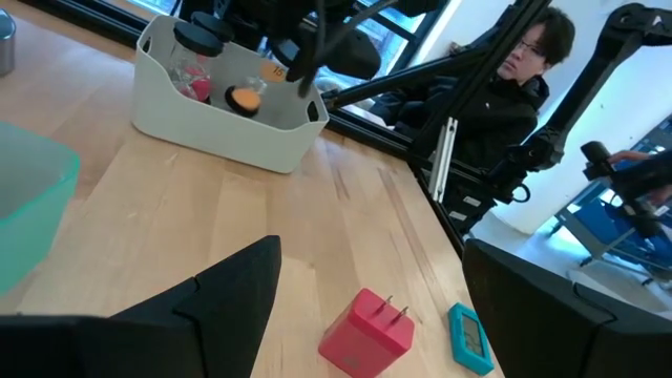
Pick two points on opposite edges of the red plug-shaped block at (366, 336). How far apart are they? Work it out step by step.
Real span ≈ 4.6 cm
Edge pixels: (340, 317), (396, 359)
Span in the image = √((396 − 340)² + (359 − 317)²) = 70 px
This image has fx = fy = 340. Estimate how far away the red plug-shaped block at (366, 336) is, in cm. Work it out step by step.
Distance = focal length × real span ÷ span in the image = 340 × 4.6 ÷ 70 = 22.3 cm
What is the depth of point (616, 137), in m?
2.670
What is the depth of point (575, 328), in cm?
6.1
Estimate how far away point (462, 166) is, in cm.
74.5
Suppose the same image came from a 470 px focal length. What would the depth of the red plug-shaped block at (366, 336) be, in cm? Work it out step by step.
Distance = focal length × real span ÷ span in the image = 470 × 4.6 ÷ 70 = 30.9 cm
